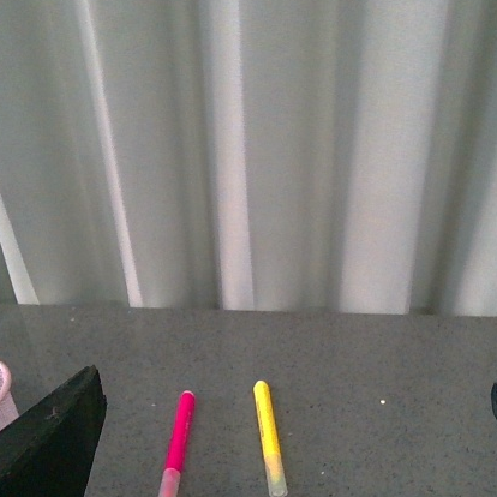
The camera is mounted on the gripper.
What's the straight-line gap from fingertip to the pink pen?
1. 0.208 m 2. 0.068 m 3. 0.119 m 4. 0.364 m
4

